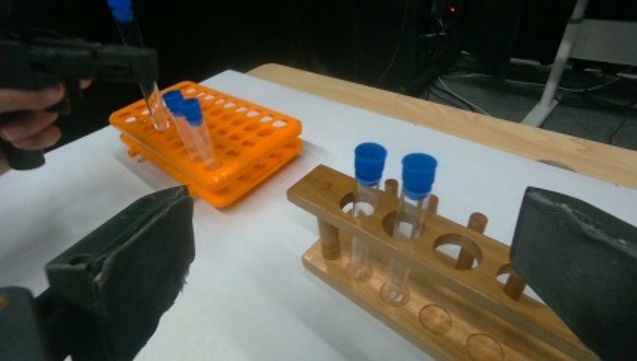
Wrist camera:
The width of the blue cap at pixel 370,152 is 1.4 centimetres.
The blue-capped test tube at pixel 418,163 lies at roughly 15.4 centimetres from the camera.
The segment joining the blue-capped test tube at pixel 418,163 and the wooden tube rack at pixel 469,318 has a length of 11.8 centimetres.
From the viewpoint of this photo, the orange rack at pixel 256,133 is 34.5 centimetres away.
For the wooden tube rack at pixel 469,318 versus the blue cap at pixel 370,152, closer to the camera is the blue cap.
